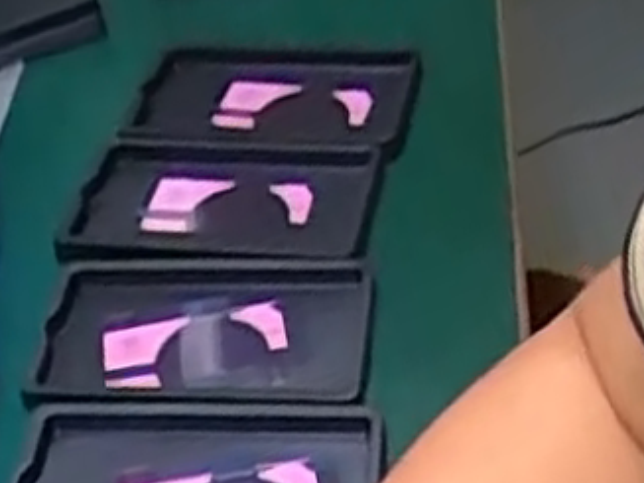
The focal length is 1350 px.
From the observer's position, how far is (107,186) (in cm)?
74.6

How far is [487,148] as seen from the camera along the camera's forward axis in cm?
119.4

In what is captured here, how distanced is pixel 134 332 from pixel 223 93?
0.623 ft

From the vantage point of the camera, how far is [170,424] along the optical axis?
23.83 inches

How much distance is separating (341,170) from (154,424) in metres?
0.193

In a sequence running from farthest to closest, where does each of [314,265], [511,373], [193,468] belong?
1. [314,265]
2. [193,468]
3. [511,373]

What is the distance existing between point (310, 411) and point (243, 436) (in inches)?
1.25

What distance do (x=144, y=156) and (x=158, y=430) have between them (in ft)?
0.676

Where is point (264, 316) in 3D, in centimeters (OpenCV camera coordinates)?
(-2.8, 3.6, 65.5)

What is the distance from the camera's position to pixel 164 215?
726 mm

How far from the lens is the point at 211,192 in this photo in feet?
2.423

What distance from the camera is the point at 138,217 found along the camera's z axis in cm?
72.6

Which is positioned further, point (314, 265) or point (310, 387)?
point (314, 265)

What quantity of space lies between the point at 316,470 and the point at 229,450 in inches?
1.64

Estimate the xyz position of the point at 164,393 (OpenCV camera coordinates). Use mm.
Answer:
(-73, 70, 619)

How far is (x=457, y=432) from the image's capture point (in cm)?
44.2

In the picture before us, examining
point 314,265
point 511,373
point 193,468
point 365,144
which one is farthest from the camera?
point 365,144

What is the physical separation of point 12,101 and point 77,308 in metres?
0.245

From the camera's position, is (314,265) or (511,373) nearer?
(511,373)

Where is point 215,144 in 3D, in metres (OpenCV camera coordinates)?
(-0.060, -0.054, 0.765)

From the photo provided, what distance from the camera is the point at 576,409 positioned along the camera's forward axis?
17.21 inches

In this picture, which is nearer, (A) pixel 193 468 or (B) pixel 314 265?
(A) pixel 193 468

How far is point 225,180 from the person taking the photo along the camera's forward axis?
743 mm
